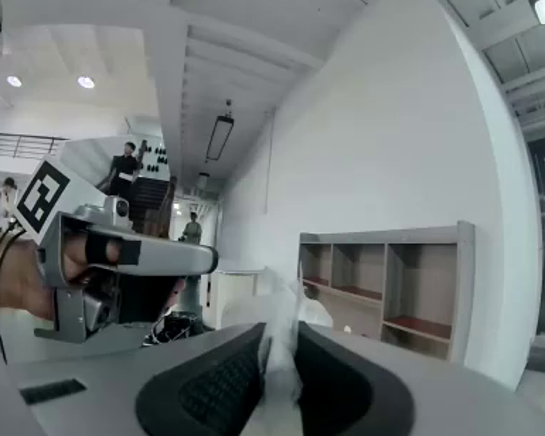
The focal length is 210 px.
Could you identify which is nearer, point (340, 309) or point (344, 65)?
point (340, 309)

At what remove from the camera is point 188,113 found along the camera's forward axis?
2616 mm

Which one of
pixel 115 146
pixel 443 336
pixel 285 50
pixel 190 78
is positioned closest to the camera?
pixel 443 336

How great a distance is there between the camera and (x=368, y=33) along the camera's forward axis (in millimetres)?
1011

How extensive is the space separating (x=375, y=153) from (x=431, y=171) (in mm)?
322

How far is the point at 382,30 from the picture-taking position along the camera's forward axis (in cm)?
89.9

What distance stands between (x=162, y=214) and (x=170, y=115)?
5.581ft

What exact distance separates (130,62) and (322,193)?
4214 millimetres

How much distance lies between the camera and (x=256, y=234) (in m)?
2.414

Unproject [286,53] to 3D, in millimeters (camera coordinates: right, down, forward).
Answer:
(93, -1296, 1438)

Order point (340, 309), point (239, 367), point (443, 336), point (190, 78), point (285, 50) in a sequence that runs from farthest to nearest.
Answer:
point (190, 78), point (285, 50), point (340, 309), point (443, 336), point (239, 367)

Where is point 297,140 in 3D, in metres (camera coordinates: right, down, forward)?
(0.214, -0.664, 1.767)

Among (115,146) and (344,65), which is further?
(115,146)

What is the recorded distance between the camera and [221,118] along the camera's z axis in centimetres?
217.3

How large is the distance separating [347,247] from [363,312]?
31.5 cm

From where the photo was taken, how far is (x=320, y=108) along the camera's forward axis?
1.471 m

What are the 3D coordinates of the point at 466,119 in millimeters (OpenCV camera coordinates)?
(658, -344, 532)

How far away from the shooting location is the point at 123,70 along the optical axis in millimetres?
3115

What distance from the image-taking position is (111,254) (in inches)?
5.75

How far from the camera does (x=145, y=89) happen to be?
3.768 m

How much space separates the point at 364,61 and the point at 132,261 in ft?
4.838

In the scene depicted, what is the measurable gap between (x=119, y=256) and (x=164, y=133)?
10.566 ft

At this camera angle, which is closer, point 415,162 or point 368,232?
point 415,162
